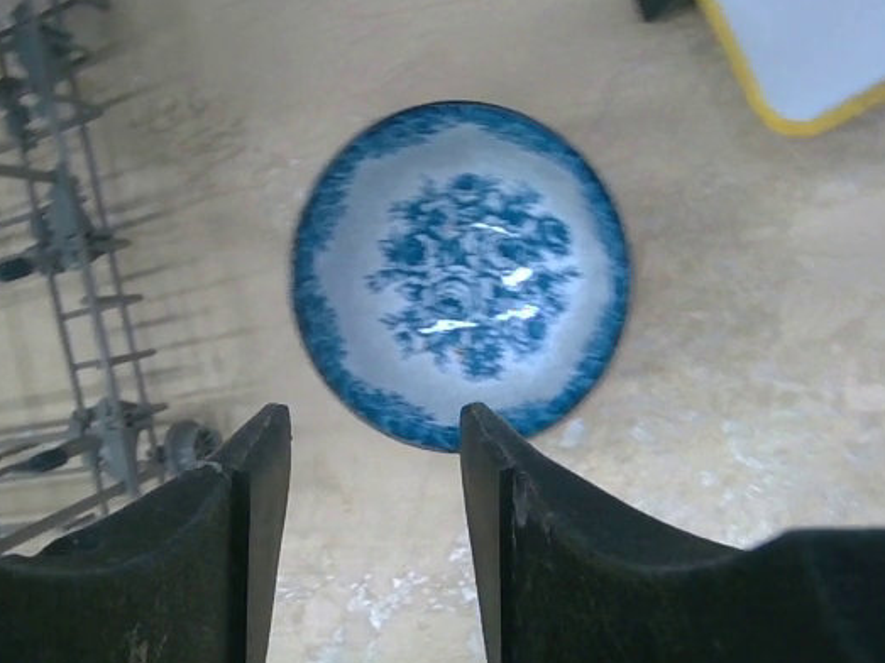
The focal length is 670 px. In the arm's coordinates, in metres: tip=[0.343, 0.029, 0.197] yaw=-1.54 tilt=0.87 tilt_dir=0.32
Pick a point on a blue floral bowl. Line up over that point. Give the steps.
Blue floral bowl: pixel (462, 266)
Spot straight below the gripper: (476, 361)
Error right in the image ≈ -0.007 m
Error up in the image ≈ 0.038 m
Image right, in the arm's axes = (cos(yaw), sin(yaw)) = (cos(-1.54), sin(-1.54)) = (0.031, -1.000)
Image up, in the arm's axes = (-sin(yaw), cos(yaw)) = (1.000, 0.031)
Move = error right * image right + error up * image up = -0.007 * (0.031, -1.000) + 0.038 * (1.000, 0.031) = (0.038, 0.008) m
Goal = tip + move = (0.343, 0.029) + (0.038, 0.008) = (0.381, 0.037) m
Length of the move = sqrt(0.038^2 + 0.008^2) = 0.039 m
Lined up before the move (within 0.02 m)? 0.039 >= 0.02, so no
